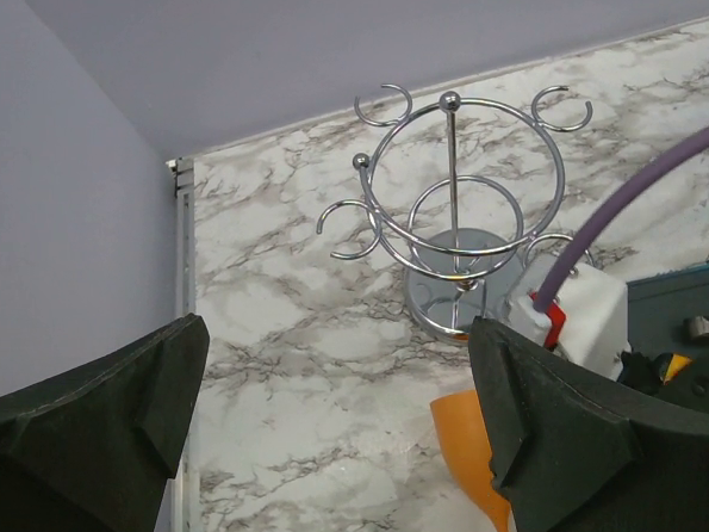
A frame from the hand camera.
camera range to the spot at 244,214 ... 67.3 centimetres
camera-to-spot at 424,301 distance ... 54.5 centimetres
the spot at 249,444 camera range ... 52.8 centimetres
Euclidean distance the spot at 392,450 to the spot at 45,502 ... 46.3 centimetres
